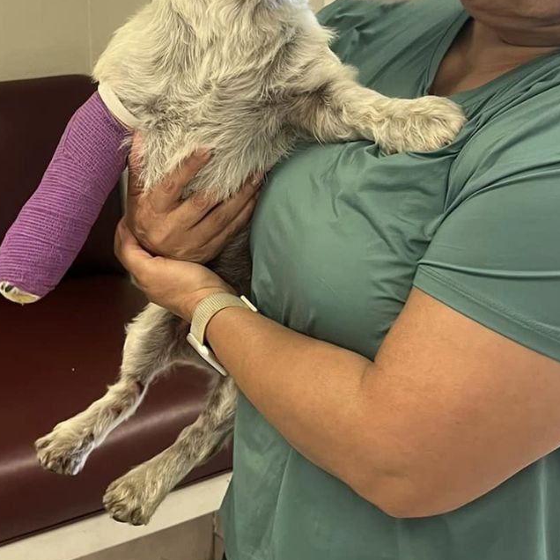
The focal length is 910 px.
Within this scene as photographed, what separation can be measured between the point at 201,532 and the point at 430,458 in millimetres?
1755

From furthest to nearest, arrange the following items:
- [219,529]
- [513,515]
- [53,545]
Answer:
[219,529]
[53,545]
[513,515]

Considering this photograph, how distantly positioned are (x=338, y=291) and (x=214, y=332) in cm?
17

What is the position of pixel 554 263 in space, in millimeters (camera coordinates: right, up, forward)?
(227, 14, 774)

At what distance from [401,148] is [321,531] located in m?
0.42

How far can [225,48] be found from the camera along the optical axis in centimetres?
118

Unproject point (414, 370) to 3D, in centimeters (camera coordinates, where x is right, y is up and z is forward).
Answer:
(12, -8, 83)

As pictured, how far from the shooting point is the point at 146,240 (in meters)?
1.26

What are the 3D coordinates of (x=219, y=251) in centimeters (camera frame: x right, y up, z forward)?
(-8, 4, 124)

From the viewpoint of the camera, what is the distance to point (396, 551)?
990mm

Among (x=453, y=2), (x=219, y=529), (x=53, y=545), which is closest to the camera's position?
(x=453, y=2)

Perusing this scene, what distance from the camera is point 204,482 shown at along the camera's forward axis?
2195 mm

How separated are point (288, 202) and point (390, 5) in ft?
1.38

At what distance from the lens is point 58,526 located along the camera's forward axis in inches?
79.0

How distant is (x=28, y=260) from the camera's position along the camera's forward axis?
1.16 m

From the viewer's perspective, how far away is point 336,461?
0.91 meters

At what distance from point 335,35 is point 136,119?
0.33 m

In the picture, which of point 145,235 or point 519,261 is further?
point 145,235

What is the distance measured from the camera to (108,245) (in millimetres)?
2880

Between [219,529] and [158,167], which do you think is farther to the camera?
[219,529]

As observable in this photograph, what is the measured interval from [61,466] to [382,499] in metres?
0.76

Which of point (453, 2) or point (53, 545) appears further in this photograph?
point (53, 545)

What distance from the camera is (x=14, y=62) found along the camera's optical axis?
115 inches
